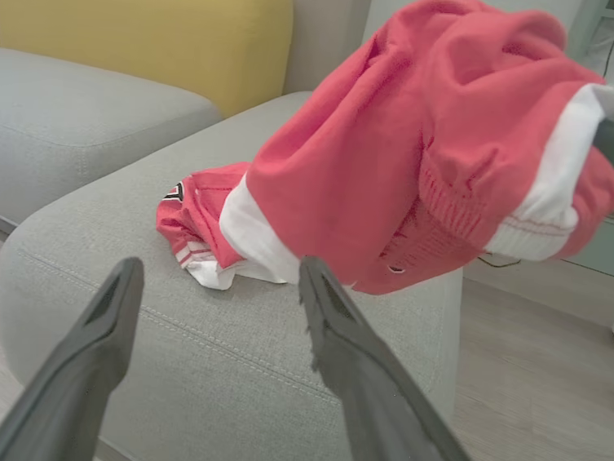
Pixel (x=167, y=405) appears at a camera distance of 0.38 meters.
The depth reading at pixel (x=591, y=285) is 1.25 meters.
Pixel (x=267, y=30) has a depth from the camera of 1.11 meters.
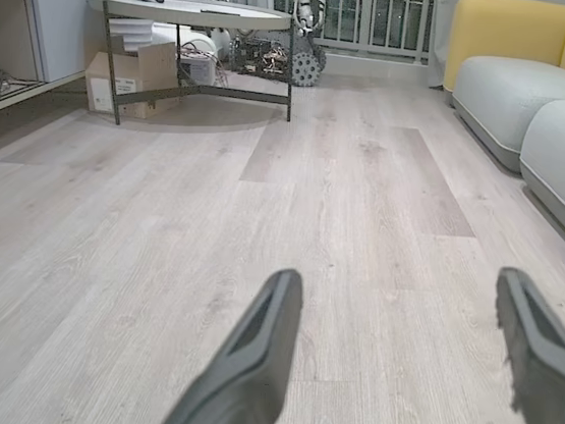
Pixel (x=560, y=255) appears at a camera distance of 1.24 meters.
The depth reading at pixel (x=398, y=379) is 0.84 meters.
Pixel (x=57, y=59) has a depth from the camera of 2.03 meters.
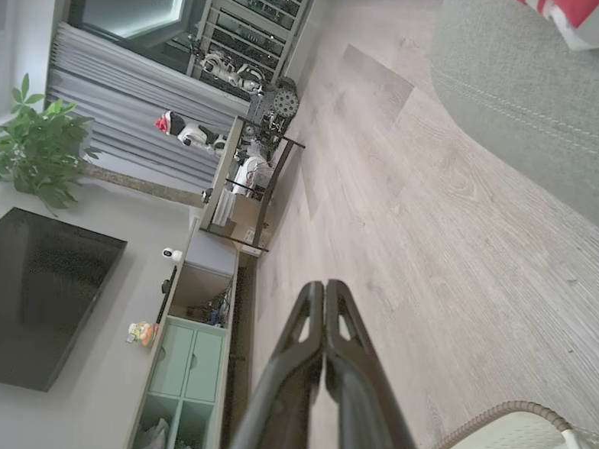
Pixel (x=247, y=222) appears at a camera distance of 2.52 meters.
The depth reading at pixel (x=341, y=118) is 1.86 meters.
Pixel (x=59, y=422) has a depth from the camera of 1.70 meters.
